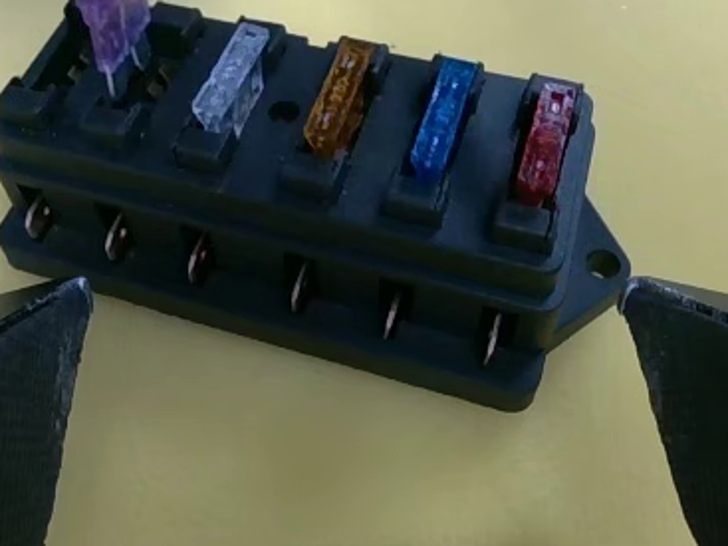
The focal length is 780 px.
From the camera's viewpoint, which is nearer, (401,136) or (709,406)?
(709,406)

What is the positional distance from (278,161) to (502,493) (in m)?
0.060

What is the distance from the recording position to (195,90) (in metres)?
0.128

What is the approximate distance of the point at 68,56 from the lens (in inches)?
5.13

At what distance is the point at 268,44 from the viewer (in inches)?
5.12

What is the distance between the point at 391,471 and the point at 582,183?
0.170 ft

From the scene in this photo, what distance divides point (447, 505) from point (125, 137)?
7.4cm

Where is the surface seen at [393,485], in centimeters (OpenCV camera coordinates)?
(0.4, 3.2, 12.3)

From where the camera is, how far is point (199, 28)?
134 mm

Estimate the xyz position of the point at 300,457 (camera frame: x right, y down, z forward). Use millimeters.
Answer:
(-10, 28, 124)

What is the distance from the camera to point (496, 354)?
0.125 m

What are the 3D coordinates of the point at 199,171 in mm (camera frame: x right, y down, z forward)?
(-25, -15, 119)

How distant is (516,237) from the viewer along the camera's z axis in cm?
11.2

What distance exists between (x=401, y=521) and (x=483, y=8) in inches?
4.64

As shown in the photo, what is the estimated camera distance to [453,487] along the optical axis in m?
0.123

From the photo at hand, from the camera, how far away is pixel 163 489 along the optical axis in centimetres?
12.0

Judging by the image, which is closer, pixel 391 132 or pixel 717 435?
pixel 717 435

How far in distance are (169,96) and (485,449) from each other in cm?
7.6

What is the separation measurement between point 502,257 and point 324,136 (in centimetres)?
3.2

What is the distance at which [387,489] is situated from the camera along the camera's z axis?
0.122m

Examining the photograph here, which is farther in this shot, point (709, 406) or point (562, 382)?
point (562, 382)
